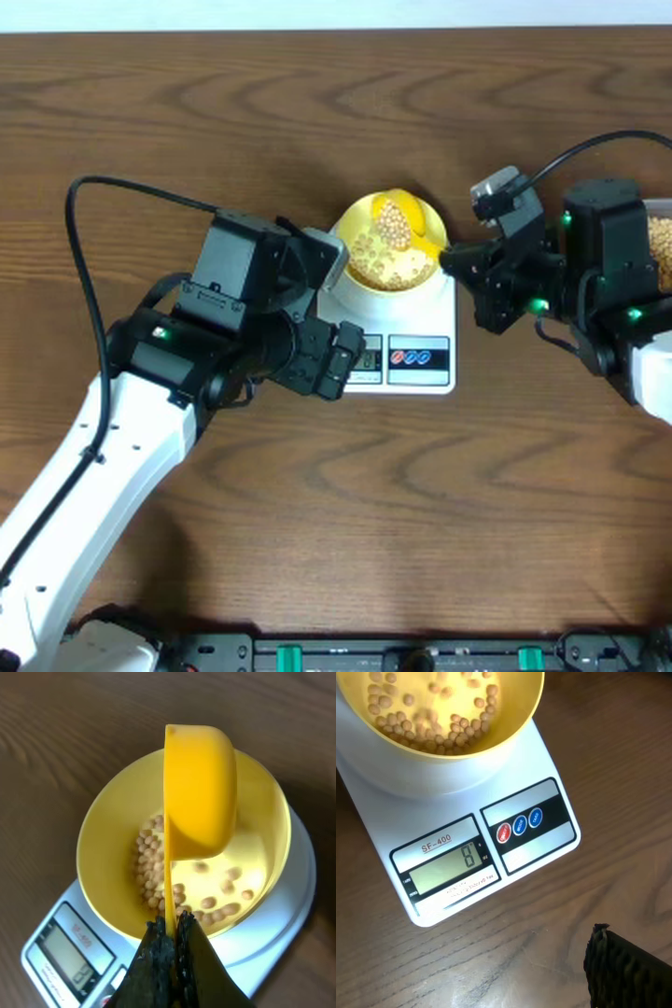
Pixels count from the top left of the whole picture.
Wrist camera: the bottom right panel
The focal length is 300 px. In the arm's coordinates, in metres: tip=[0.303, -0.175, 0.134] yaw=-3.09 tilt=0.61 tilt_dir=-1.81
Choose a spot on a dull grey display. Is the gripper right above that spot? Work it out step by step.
Dull grey display: pixel (448, 870)
Where the gripper would land: (423, 908)
Error right in the image ≈ 0.017 m
Error up in the image ≈ 0.028 m
Image right, in the arm's axes = (cos(yaw), sin(yaw)) = (cos(-3.09), sin(-3.09)) = (-0.999, -0.052)
Image up, in the arm's axes = (-sin(yaw), cos(yaw)) = (0.052, -0.999)
Move = error right × image right + error up × image up = 0.017 × (-0.999, -0.052) + 0.028 × (0.052, -0.999) = (-0.016, -0.029) m
Target = tip + move = (0.303, -0.175) + (-0.016, -0.029) = (0.287, -0.204) m
Distance to move = √((-0.016)² + (-0.029)²) = 0.033 m
Lined up (within 0.02 m)? 0.033 ≥ 0.02, so no
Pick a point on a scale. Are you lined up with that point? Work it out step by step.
Scale: pixel (382, 821)
Where the gripper would land: (423, 908)
Error right in the image ≈ -0.031 m
Error up in the image ≈ 0.062 m
Image right, in the arm's axes = (cos(yaw), sin(yaw)) = (cos(-3.09), sin(-3.09)) = (-0.999, -0.052)
Image up, in the arm's axes = (-sin(yaw), cos(yaw)) = (0.052, -0.999)
Move = error right × image right + error up × image up = -0.031 × (-0.999, -0.052) + 0.062 × (0.052, -0.999) = (0.034, -0.060) m
Target = tip + move = (0.303, -0.175) + (0.034, -0.060) = (0.337, -0.235) m
Distance to move = √(0.034² + (-0.060)²) = 0.069 m
Lined up (within 0.02 m)? 0.069 ≥ 0.02, so no
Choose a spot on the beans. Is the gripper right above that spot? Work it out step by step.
Beans: pixel (429, 719)
Where the gripper would land: (423, 908)
Error right in the image ≈ -0.002 m
Error up in the image ≈ 0.126 m
Image right, in the arm's axes = (cos(yaw), sin(yaw)) = (cos(-3.09), sin(-3.09)) = (-0.999, -0.052)
Image up, in the arm's axes = (-sin(yaw), cos(yaw)) = (0.052, -0.999)
Move = error right × image right + error up × image up = -0.002 × (-0.999, -0.052) + 0.126 × (0.052, -0.999) = (0.009, -0.126) m
Target = tip + move = (0.303, -0.175) + (0.009, -0.126) = (0.312, -0.301) m
Distance to move = √(0.009² + (-0.126)²) = 0.126 m
Lined up (within 0.02 m)? 0.126 ≥ 0.02, so no
